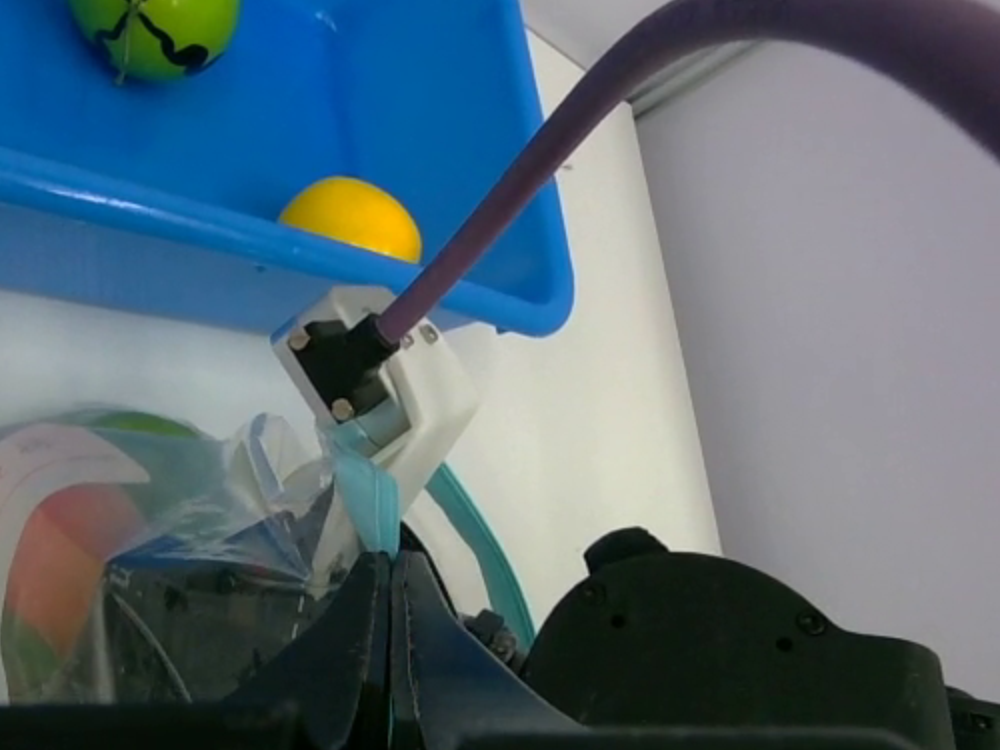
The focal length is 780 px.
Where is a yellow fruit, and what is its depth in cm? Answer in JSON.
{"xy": [347, 211], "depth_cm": 39.3}
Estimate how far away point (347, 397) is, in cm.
18.1
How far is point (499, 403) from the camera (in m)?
0.56
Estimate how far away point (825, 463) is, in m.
0.72
